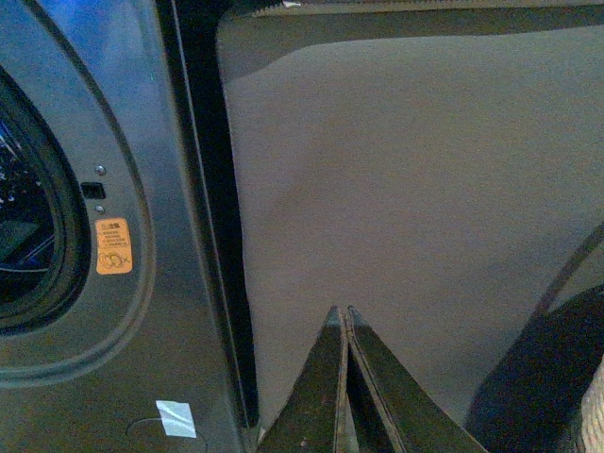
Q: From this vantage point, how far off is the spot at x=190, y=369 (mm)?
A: 417 millimetres
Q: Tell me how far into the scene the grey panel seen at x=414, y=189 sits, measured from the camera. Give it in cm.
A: 30.4 centimetres
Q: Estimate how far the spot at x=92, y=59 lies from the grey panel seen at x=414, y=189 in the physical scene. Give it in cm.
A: 25.3 centimetres
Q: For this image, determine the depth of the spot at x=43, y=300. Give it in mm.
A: 392 millimetres
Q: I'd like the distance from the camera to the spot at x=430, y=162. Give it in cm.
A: 29.2 centimetres
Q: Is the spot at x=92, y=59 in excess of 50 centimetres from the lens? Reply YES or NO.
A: NO
